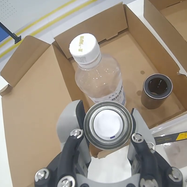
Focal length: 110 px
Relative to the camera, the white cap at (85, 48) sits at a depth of 11 cm.
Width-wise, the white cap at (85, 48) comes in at 3 cm.
